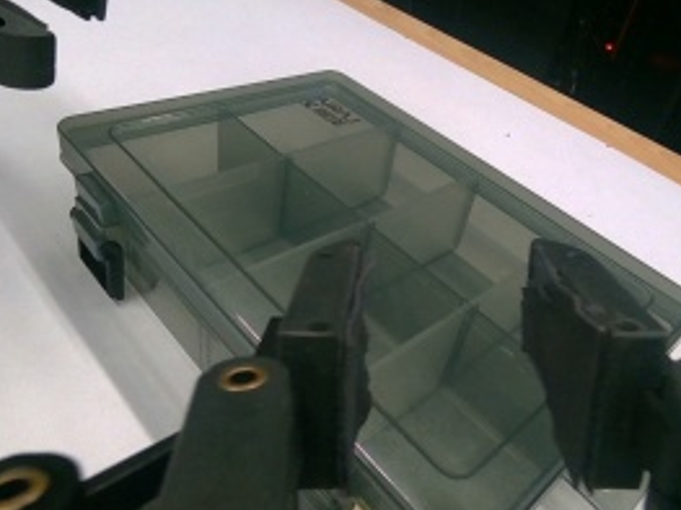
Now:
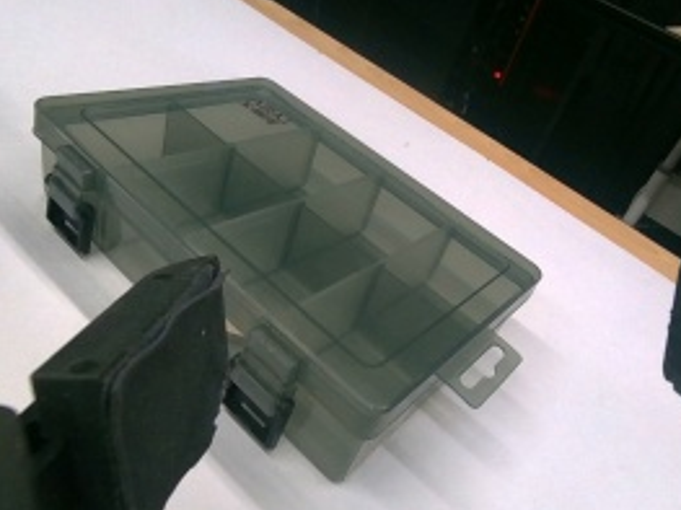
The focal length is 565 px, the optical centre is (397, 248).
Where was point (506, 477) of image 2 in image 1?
out of view
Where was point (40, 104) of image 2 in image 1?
[61, 126]
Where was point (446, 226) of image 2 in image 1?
[564, 243]
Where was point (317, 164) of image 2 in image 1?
[398, 168]
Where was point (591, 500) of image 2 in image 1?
out of view
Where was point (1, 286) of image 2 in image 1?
[20, 344]
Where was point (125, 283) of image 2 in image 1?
[164, 334]
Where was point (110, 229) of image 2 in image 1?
[145, 268]
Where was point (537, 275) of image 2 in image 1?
out of view
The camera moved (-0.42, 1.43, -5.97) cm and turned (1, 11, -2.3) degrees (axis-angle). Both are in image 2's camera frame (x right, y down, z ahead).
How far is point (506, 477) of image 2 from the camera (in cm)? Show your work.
Match in image 1: out of view, so can't triangulate
Estimated depth ≈ 22.4 cm
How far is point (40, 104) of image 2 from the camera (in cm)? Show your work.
Match in image 1: (61, 126)
Lens distortion: small
Without the rotation = (61, 126) rotated by (-1, -11, 2.3) degrees = (-99, 101)
Disparity in x = -99 − 40 = -139 px
Pixels from centre = -99 − 397 = -496 px
Depth = (focal length × move right − pixels from centre × move ahead) ÷ disparity = (565 × (-0.42) − (-496) × (-5.97)) ÷ (-139) = (-237.3 − 2961.12) ÷ (-139) = -3198.42 ÷ (-139) = 23.0 cm
